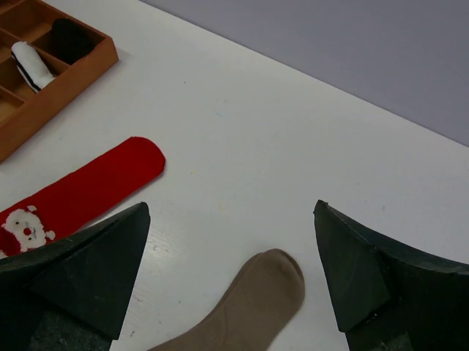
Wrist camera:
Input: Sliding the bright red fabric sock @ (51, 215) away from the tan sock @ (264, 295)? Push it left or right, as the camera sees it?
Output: Left
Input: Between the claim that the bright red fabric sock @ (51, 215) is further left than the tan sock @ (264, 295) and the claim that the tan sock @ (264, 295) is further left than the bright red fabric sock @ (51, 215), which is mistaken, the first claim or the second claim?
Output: The second claim
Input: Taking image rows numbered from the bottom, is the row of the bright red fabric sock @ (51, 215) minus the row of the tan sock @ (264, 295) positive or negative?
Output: Positive
